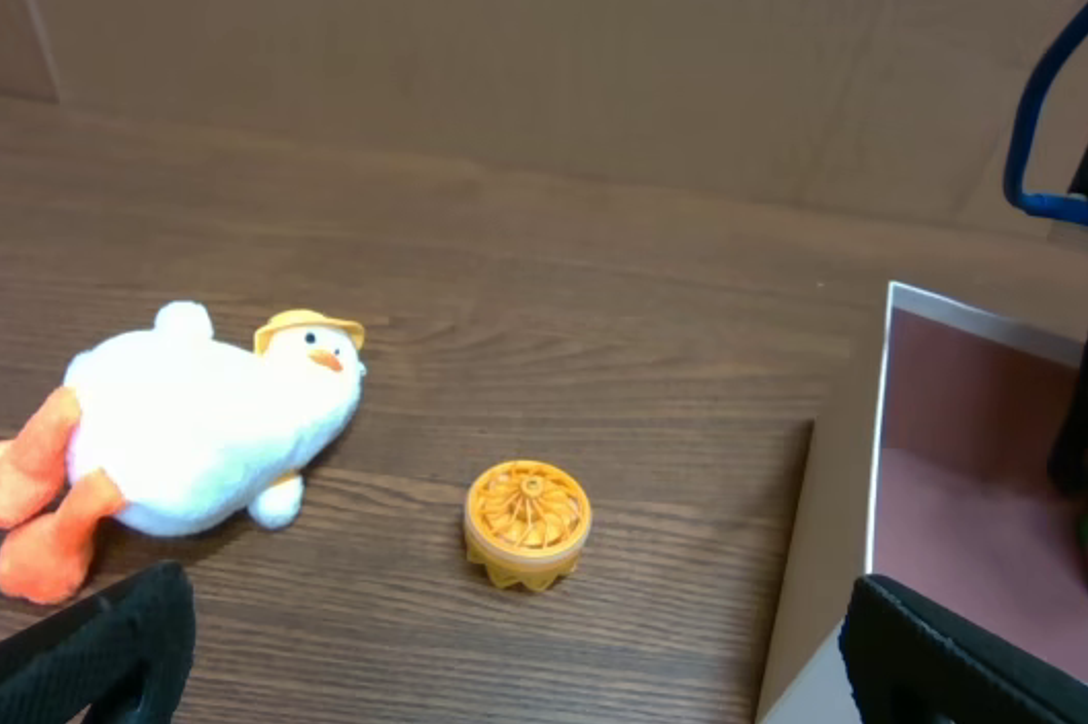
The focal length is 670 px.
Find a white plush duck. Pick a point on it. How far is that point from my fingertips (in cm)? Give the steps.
Where the fingertips would meet: pixel (516, 597), depth ≈ 9.5 cm
White plush duck: pixel (184, 422), depth ≈ 23.6 cm
Forward = object depth − fingertip depth = 23.6 − 9.5 = 14.1 cm
Right of the fingertips ≈ -11.9 cm
Down from the fingertips ≈ -1.2 cm
Distance = √(forward² + right² + down²) = √(14.1² + (-11.9)² + (-1.2)²) = 18.5 cm
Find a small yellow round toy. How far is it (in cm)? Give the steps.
Location: (527, 502)
Edge pixels: (528, 461), (528, 587)
Apparent size = 587 − 461 = 126 px
Actual size ≈ 5.4 cm
Depth = focal length × actual size ÷ apparent size = 670 × 5.4 ÷ 126 = 28.7 cm
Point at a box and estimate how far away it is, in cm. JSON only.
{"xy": [934, 511], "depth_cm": 31.6}
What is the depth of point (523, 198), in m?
0.549
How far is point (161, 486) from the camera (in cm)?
23.1
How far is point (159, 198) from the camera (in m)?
0.480
